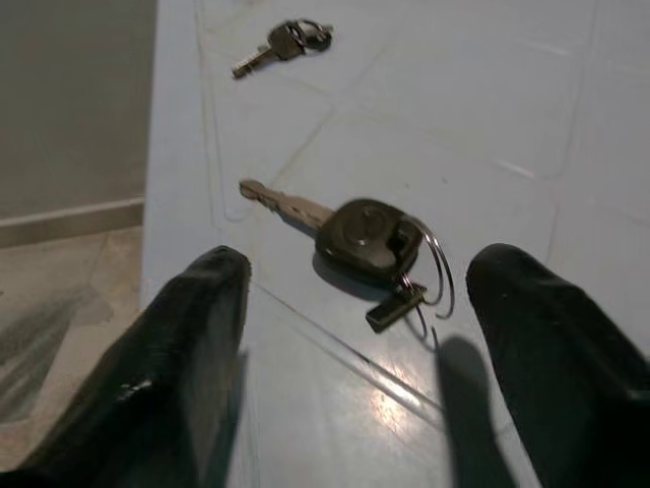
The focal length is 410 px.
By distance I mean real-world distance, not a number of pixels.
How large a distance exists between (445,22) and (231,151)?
0.169 m

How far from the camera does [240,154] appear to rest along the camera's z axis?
0.593 ft

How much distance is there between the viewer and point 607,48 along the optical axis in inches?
9.27

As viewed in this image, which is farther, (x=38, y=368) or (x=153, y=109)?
(x=38, y=368)

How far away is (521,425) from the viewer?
0.082m

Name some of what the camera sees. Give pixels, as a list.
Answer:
- ring (440, 258)

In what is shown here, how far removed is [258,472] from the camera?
0.101 meters

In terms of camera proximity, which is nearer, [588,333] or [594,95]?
[588,333]

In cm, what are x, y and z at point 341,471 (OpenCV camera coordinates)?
(0.4, 5.8, 10.1)

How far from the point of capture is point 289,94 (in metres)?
0.210

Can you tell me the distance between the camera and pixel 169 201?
16.3 cm

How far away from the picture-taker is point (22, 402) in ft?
2.726

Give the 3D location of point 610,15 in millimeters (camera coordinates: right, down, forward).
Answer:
(180, -140, 260)

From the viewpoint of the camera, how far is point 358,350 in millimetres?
122

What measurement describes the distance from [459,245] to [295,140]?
3.41 inches

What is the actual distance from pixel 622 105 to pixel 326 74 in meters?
0.147

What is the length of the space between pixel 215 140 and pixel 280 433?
0.130m
